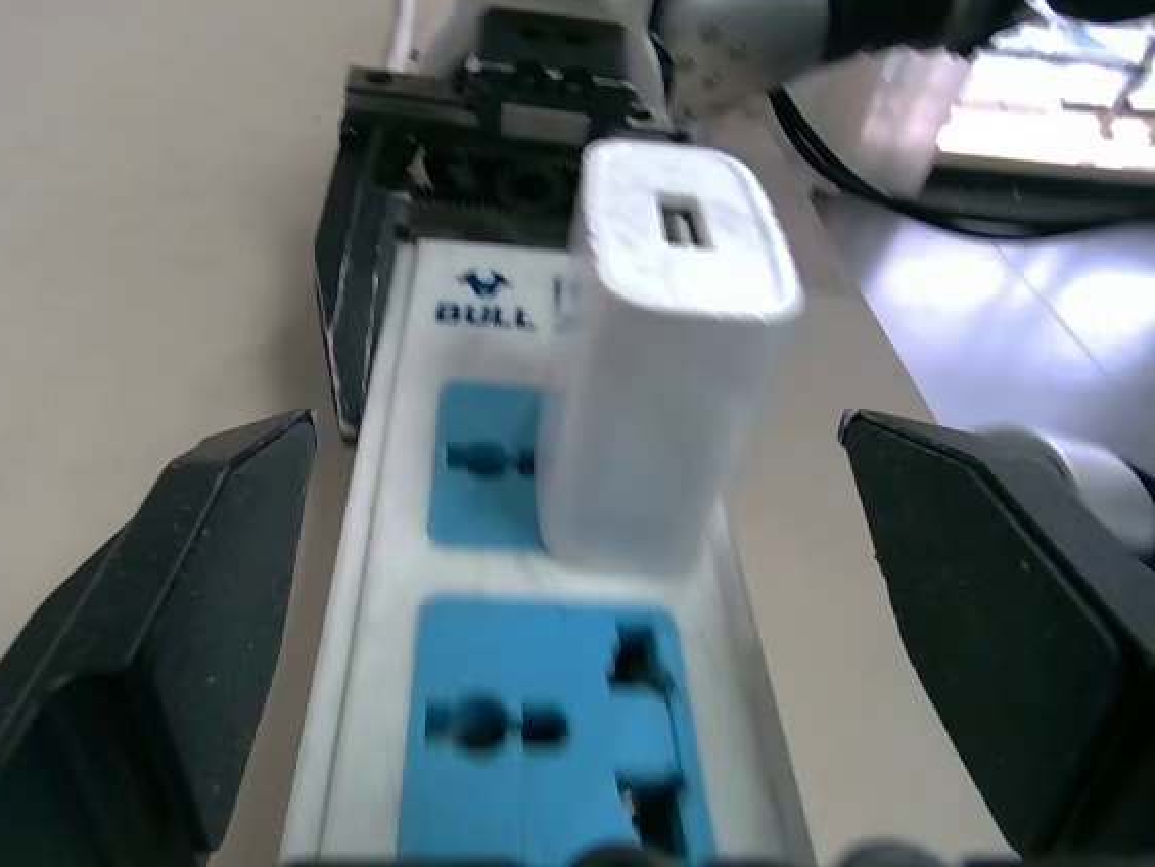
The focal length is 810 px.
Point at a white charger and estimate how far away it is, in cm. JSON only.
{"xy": [667, 364], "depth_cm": 9.1}
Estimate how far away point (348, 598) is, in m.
0.11
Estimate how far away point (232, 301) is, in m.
0.20
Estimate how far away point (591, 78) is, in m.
0.17
